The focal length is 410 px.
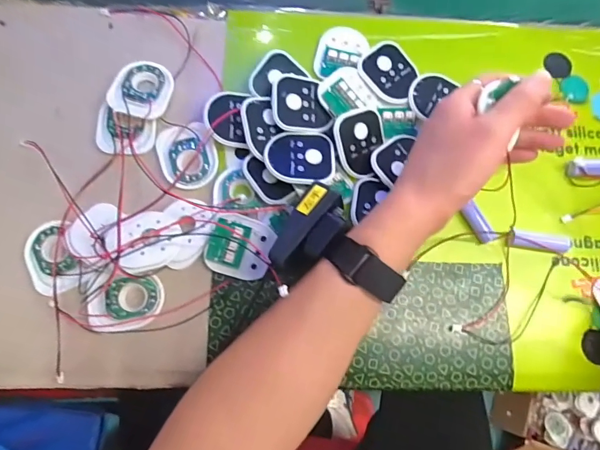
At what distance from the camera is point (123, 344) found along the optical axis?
0.326 meters

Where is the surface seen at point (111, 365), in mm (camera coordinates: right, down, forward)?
(-149, 111, 326)

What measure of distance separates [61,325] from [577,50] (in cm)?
53.1

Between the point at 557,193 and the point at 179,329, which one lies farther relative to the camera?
the point at 557,193

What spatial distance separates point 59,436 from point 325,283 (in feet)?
1.530

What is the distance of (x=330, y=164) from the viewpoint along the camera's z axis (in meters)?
0.341

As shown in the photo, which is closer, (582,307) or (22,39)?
(582,307)

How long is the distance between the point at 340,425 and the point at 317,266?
55.3 cm

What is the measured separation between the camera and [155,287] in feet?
1.077

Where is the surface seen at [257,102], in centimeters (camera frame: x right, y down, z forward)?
(-3.5, -10.3, 34.5)

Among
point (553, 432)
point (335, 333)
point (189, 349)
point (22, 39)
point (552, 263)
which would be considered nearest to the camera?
point (335, 333)

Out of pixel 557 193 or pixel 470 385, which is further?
pixel 557 193

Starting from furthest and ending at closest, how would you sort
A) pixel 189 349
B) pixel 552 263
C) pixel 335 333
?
pixel 552 263
pixel 189 349
pixel 335 333

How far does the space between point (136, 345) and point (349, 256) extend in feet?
0.604

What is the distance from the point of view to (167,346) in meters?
0.324

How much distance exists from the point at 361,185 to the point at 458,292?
12.2 centimetres

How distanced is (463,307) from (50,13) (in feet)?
1.535

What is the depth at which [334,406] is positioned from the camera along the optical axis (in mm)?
772

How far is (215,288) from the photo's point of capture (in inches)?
13.24

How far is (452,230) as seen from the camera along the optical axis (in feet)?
1.174

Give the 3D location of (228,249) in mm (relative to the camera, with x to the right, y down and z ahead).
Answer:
(-57, 20, 326)

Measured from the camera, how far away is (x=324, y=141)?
350mm

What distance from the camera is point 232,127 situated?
351 millimetres
